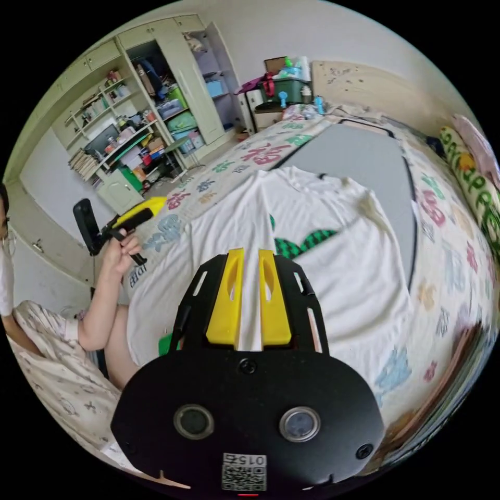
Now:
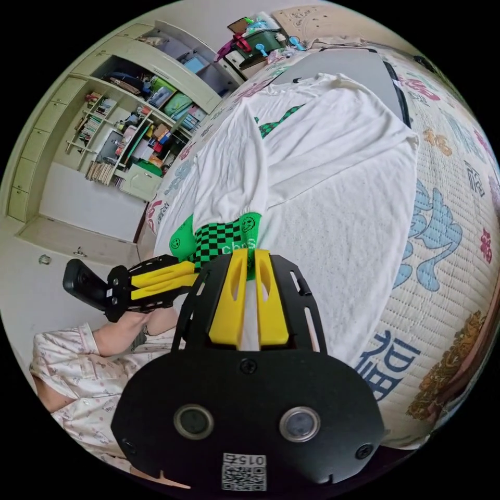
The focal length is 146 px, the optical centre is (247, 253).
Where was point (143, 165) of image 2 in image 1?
[126, 174]
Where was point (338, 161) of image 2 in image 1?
[343, 336]
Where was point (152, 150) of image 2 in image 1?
[141, 161]
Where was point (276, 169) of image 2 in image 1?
hidden
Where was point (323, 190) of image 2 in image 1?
hidden
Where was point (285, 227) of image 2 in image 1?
hidden
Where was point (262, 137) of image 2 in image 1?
hidden
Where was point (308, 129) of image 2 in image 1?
[328, 284]
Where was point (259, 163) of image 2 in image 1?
hidden
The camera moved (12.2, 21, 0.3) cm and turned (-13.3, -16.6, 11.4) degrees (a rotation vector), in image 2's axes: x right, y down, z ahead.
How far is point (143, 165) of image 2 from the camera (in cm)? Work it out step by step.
Match in image 1: (126, 174)
Lens distortion: too large to triangulate
Estimated depth ~ 189.0 cm
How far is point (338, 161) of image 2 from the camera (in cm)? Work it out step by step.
Match in image 1: (343, 336)
Lens distortion: too large to triangulate
Estimated depth ~ 17.6 cm
